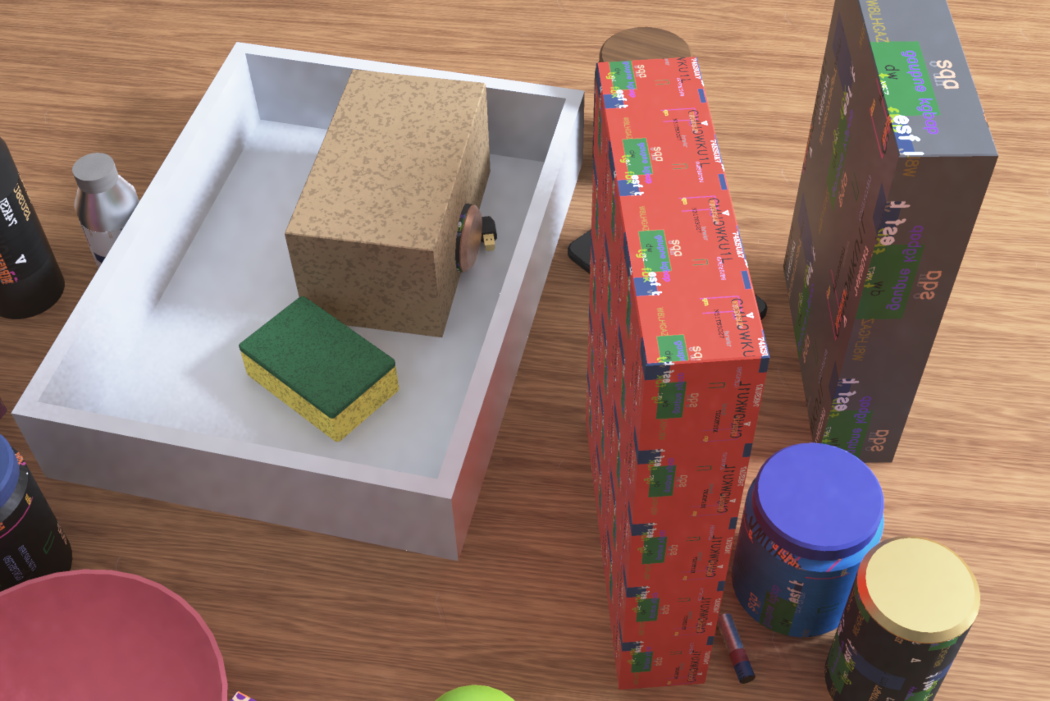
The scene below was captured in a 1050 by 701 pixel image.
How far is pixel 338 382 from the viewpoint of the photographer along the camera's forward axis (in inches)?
36.08

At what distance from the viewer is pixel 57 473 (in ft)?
2.975

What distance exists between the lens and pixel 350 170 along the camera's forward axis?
38.03 inches

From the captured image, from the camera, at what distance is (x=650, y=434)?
599 mm

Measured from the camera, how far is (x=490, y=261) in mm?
1035

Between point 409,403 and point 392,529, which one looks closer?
point 392,529

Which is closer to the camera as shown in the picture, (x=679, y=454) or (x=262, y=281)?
(x=679, y=454)

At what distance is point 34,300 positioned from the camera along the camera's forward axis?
1.002 m

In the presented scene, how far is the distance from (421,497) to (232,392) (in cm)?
21.4

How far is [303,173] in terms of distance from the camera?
1104 mm

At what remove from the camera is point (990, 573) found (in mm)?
853

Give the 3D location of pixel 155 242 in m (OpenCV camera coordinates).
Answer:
(-0.280, -0.082, 0.992)

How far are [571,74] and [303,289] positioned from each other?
362mm

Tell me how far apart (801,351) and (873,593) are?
0.280 metres

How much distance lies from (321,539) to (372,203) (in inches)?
9.56

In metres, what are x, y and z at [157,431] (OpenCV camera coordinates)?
(-0.238, 0.052, 0.846)

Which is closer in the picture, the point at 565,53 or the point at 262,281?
the point at 262,281
